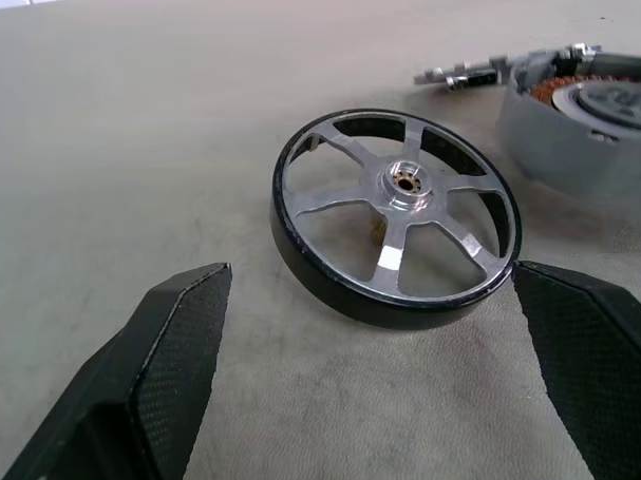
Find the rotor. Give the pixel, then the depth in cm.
(397, 214), 10.8 cm

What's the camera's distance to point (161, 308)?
Approx. 7.1 cm

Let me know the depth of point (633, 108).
Approx. 12.7 cm

